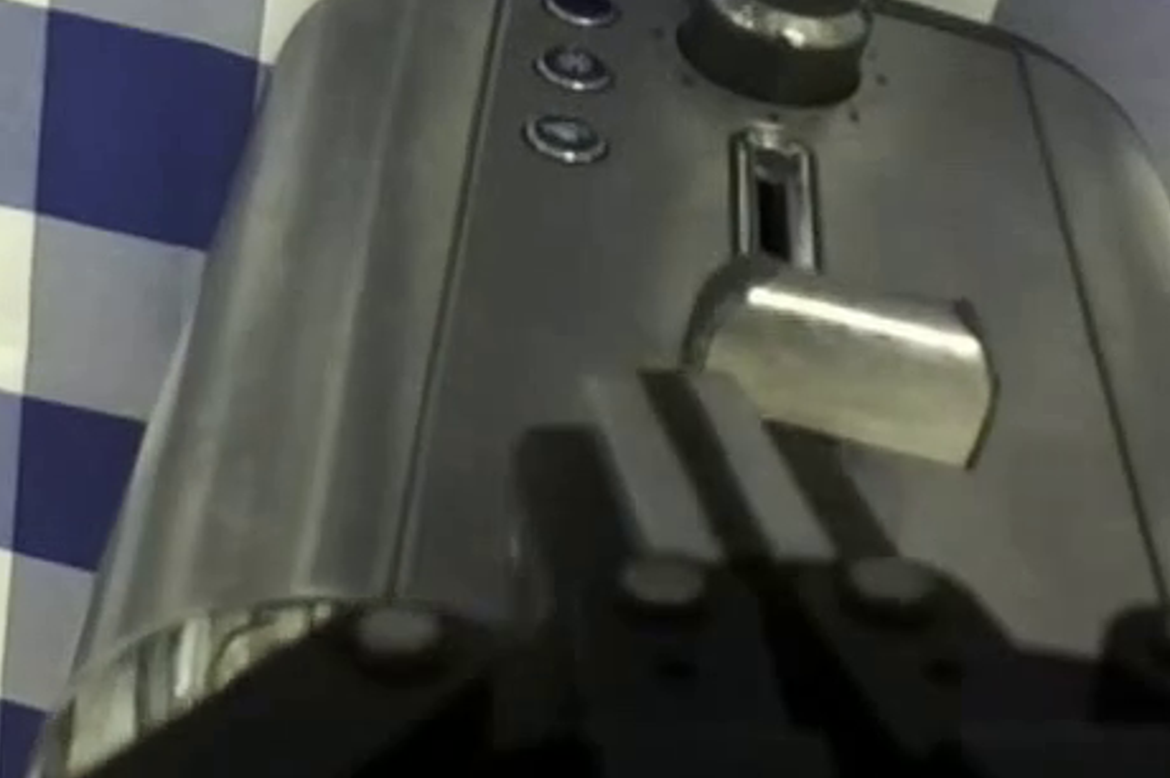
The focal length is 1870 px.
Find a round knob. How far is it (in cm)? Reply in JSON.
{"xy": [782, 29], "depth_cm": 26.2}
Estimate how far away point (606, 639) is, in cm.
12.3
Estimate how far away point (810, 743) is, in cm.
10.4
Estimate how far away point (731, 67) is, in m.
0.266
